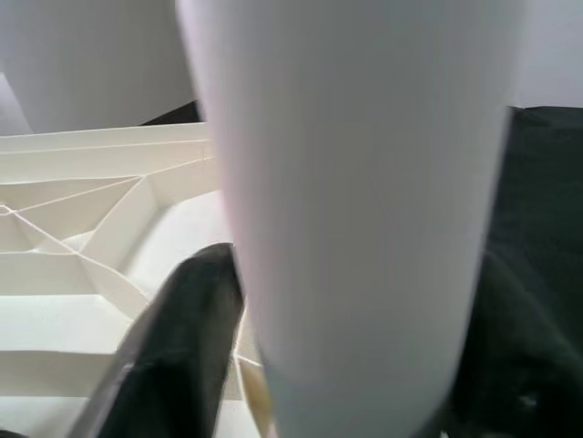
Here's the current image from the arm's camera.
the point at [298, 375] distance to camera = 6.2 centimeters.
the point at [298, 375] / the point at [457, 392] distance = 2.7 centimeters.
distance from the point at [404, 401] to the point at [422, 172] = 3.8 centimeters.
